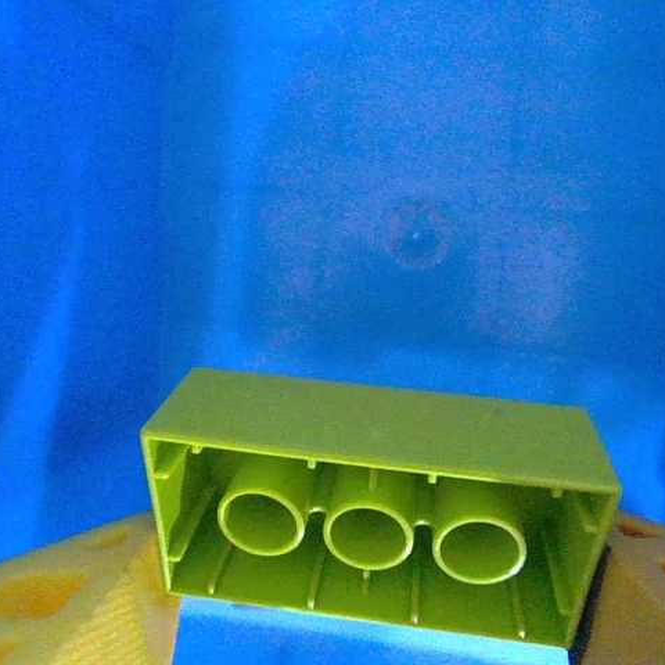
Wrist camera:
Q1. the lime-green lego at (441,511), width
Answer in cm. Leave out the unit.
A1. 3.6

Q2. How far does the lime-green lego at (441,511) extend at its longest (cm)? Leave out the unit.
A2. 6.4

